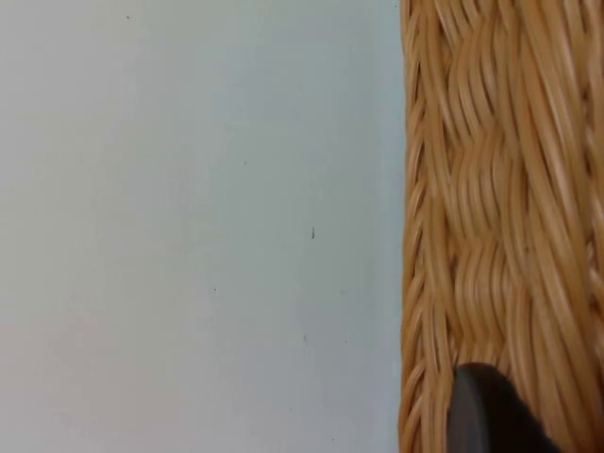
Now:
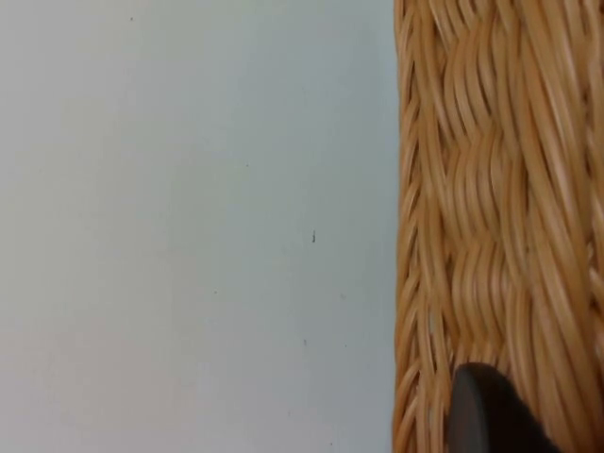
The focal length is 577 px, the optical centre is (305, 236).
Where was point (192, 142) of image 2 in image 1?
[193, 140]
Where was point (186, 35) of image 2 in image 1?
[186, 32]
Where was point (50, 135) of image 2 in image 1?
[51, 135]
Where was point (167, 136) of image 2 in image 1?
[168, 134]
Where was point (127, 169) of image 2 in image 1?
[129, 168]
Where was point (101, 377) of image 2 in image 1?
[105, 376]
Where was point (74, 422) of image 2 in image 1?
[78, 420]
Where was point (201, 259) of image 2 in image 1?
[203, 256]
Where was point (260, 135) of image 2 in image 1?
[262, 132]
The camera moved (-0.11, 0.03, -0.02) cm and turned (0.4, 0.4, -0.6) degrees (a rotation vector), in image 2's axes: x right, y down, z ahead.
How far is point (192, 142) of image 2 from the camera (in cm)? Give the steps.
Same point in image 1: (193, 140)
Lens distortion: small
Corrected for the turn = (193, 140) rotated by (-0.4, -0.4, 0.6) degrees = (190, 143)
Disparity in x = 190 - 192 = -2 px, too small to triangulate
Depth by eye: about 30.1 cm
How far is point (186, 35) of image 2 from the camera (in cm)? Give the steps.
Same point in image 1: (186, 32)
Lens distortion: small
Corrected for the turn = (186, 32) rotated by (-0.4, -0.4, 0.6) degrees = (184, 35)
Disparity in x = 184 - 186 = -2 px, too small to triangulate
Depth by eye: about 31.0 cm
